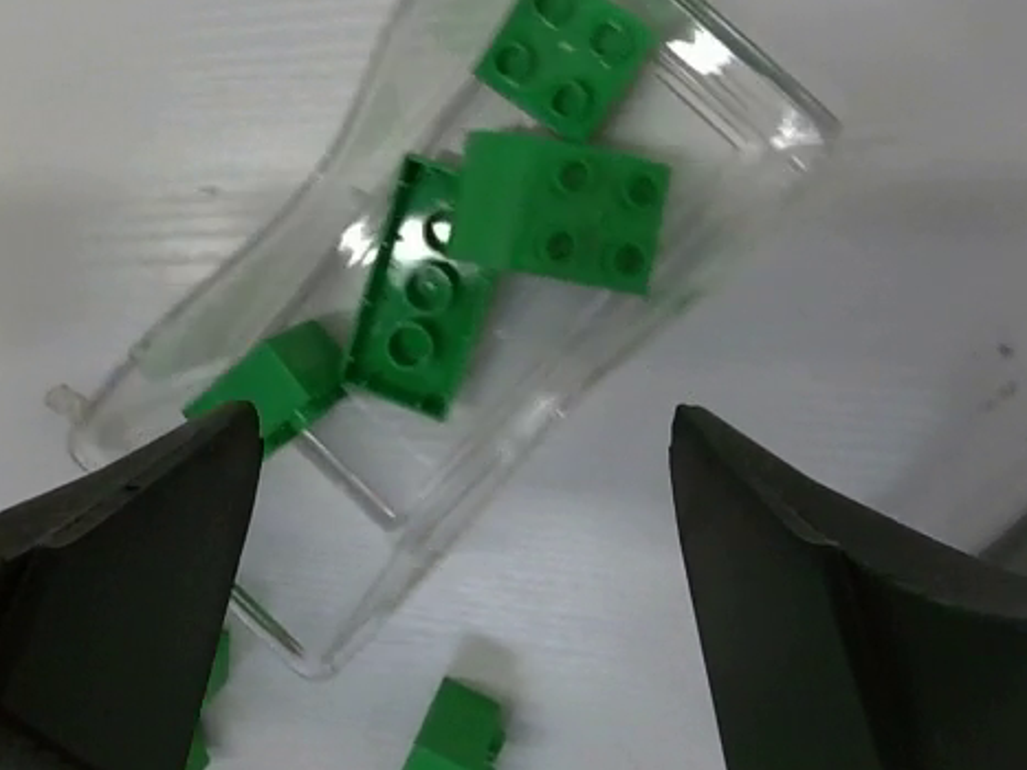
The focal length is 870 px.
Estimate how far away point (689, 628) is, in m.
0.24
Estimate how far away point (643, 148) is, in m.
0.22
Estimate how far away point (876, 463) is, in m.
0.22
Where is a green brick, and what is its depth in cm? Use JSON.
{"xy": [566, 58], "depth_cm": 19.9}
